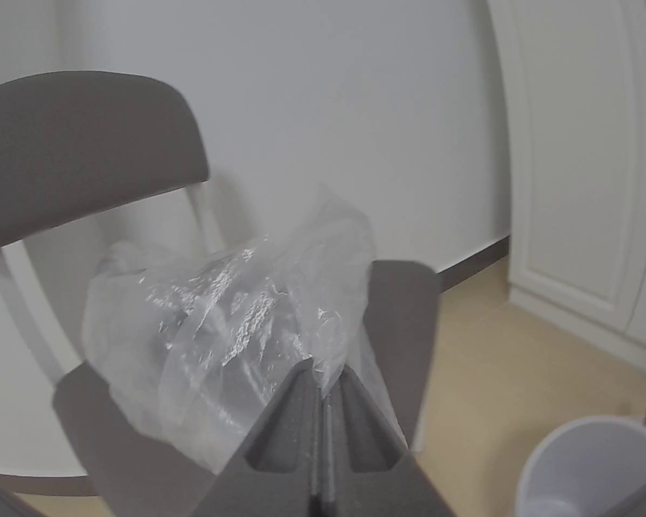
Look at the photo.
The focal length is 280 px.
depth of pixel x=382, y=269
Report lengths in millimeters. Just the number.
362
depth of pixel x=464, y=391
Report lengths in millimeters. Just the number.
621
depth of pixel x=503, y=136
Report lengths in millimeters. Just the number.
880
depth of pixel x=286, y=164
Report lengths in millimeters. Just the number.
656
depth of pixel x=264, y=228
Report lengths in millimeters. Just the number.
688
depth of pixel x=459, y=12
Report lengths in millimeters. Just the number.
654
